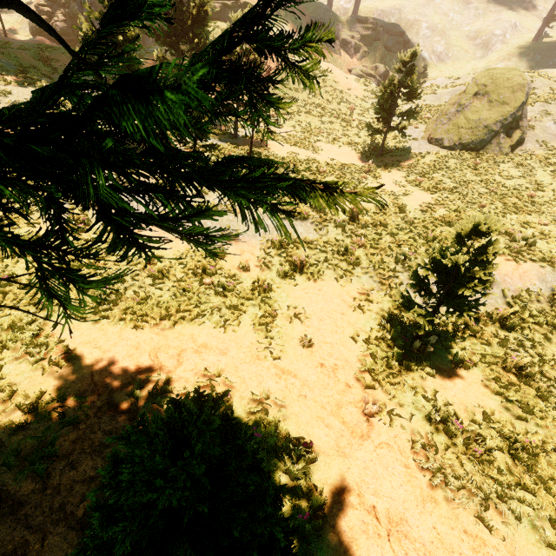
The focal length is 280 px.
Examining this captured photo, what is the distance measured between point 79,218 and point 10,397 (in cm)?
700

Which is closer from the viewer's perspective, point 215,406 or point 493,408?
point 215,406

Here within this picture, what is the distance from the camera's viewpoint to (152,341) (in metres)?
6.68

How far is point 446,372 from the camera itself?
6812 mm

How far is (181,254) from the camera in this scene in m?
9.62

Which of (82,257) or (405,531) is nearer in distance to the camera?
(82,257)

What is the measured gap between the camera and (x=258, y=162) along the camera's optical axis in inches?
97.7

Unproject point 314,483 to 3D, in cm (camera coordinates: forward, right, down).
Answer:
(447, 58, 330)

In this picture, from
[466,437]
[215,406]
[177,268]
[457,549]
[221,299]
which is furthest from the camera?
[177,268]

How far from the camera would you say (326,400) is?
5.97 meters

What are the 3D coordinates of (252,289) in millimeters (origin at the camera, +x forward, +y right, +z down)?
(8742, -806, 369)

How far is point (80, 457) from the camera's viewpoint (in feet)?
14.9

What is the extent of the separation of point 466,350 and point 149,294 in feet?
28.9

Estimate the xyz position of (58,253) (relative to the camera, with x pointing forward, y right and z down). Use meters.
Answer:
(1.56, -1.23, -0.14)

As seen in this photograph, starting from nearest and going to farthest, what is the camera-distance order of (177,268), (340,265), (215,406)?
(215,406) < (177,268) < (340,265)

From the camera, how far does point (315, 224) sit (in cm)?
1167

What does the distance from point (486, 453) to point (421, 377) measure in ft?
5.81

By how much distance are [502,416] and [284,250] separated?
7.60m

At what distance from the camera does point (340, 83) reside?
26422 mm

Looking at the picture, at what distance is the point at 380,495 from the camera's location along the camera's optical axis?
4.60 metres

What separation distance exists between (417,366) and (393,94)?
17.4 metres

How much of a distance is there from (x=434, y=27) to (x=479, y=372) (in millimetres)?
60486

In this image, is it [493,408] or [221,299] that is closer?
[493,408]
